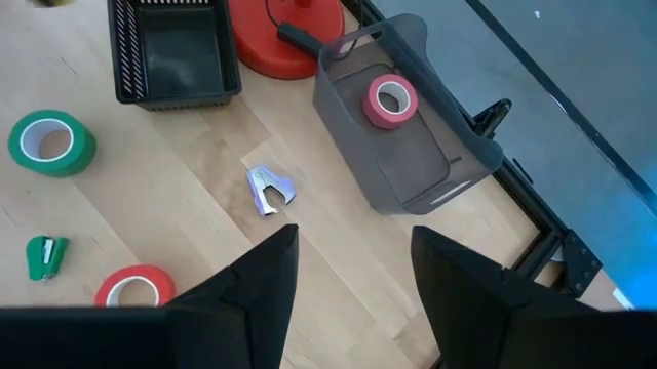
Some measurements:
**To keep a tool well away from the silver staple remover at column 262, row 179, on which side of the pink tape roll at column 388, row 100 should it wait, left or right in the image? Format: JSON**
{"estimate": "right"}

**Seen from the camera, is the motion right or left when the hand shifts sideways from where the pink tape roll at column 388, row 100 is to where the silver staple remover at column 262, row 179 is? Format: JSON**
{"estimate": "left"}

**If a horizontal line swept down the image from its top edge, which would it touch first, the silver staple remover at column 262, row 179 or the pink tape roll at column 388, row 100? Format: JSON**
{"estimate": "the pink tape roll"}

